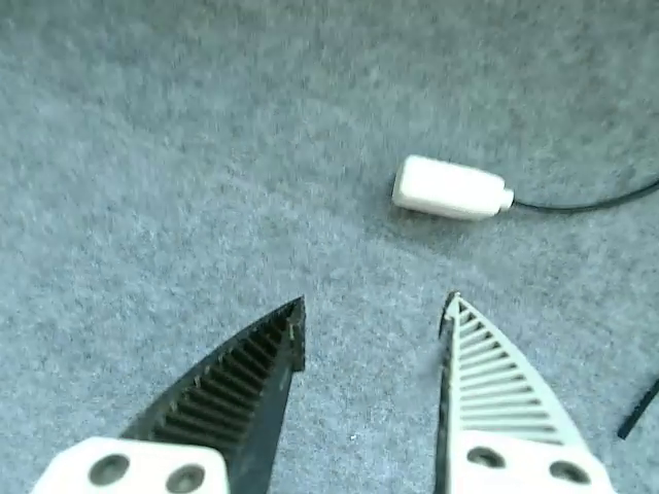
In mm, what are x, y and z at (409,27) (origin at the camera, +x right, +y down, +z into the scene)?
(43, -121, 254)

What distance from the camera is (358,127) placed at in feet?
0.83

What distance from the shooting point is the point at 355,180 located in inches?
9.95

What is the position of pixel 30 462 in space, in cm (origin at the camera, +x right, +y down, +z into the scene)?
(-17.4, 12.4, 26.8)

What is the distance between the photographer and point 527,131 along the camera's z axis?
0.24 m

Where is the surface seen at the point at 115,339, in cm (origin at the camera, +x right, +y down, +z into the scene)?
(-12.1, 5.1, 26.3)

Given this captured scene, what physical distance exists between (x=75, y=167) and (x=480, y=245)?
0.758ft

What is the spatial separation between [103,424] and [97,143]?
160 mm

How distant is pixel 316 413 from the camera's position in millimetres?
251

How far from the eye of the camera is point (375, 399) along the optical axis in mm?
248

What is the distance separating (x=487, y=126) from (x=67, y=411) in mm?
282

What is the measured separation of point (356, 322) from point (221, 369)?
153mm

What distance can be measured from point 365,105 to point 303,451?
0.626 feet

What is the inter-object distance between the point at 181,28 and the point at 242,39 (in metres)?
0.04

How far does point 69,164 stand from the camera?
269 millimetres

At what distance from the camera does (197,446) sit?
82 mm

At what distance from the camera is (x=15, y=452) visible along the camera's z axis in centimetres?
26.8

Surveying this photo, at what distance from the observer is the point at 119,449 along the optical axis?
0.07 meters
